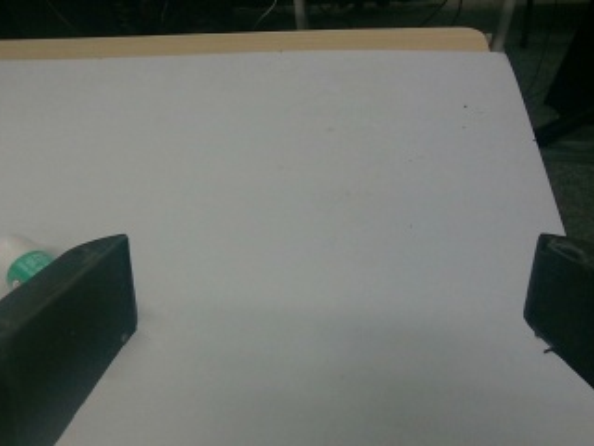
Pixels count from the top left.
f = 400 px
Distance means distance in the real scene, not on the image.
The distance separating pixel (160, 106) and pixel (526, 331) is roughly 0.318 metres.
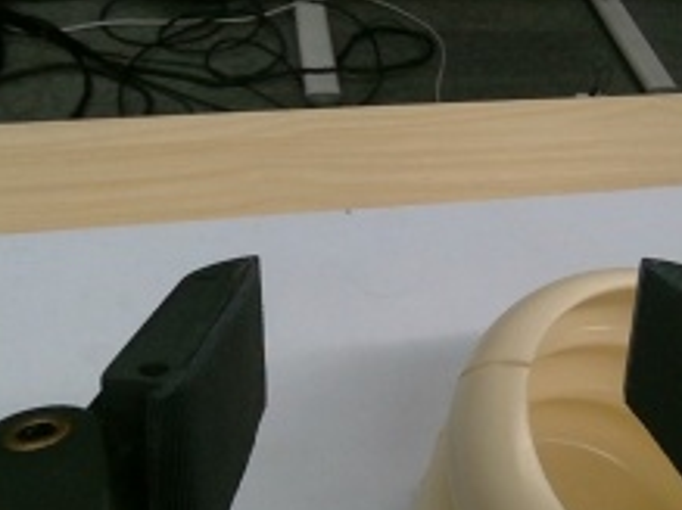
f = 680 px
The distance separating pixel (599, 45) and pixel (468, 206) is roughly 1.439 metres.
